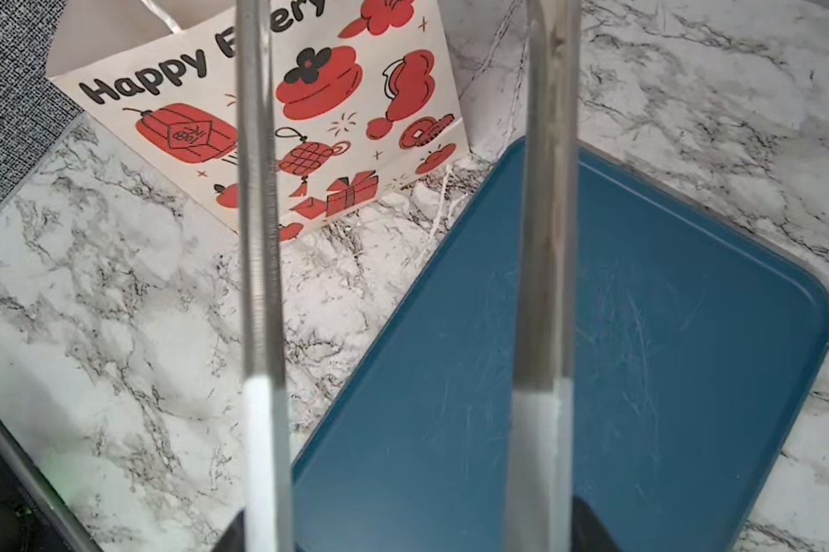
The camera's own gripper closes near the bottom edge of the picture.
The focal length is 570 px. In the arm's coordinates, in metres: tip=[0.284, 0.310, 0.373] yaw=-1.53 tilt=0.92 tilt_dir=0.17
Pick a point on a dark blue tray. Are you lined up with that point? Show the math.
Dark blue tray: pixel (632, 355)
Going straight down, the gripper lands at: (496, 518)
Offset right in the picture ≈ 0.107 m
Offset up in the picture ≈ 0.104 m
Picture right, in the arm's axes = (cos(yaw), sin(yaw)) = (cos(-1.53), sin(-1.53)) = (0.041, -0.999)
Picture up, in the arm's axes = (-sin(yaw), cos(yaw)) = (0.999, 0.041)
Move = offset right × picture right + offset up × picture up = 0.107 × (0.041, -0.999) + 0.104 × (0.999, 0.041) = (0.108, -0.103) m
New position = tip + move = (0.284, 0.310) + (0.108, -0.103) = (0.392, 0.207) m
Distance to move = √(0.108² + (-0.103)²) = 0.149 m
Lined up (within 0.02 m)? 0.149 ≥ 0.02, so no
